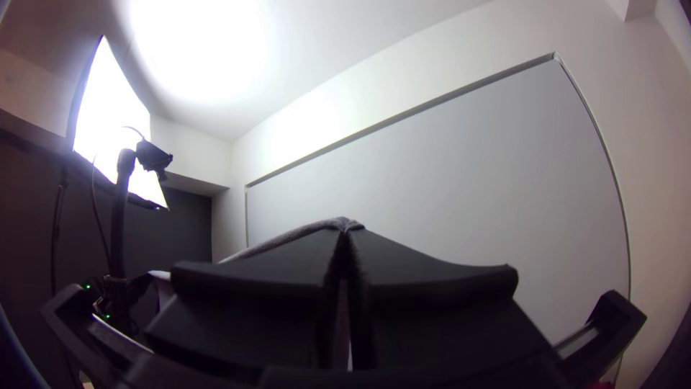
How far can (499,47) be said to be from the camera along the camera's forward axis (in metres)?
0.779

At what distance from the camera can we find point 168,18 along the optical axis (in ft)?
2.529

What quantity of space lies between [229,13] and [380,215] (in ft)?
3.589

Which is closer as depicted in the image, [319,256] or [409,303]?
[409,303]

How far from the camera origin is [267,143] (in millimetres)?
1486

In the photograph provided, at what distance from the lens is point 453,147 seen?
0.847 metres

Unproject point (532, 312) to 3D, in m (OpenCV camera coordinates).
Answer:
(0.622, 0.492, 0.535)

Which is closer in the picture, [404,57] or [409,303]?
[409,303]

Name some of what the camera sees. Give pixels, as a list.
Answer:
- dark post [121,216]

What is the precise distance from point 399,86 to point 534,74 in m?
0.586

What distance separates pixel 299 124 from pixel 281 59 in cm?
37.2

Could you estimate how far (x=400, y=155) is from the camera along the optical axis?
3.168ft

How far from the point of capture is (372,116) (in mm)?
1077

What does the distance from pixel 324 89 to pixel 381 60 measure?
0.352m

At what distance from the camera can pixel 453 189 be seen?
0.817 metres

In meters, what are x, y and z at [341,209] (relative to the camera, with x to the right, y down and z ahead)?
(-0.020, 0.193, 1.072)

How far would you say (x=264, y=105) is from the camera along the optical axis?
4.794 feet

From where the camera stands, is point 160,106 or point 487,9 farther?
point 160,106
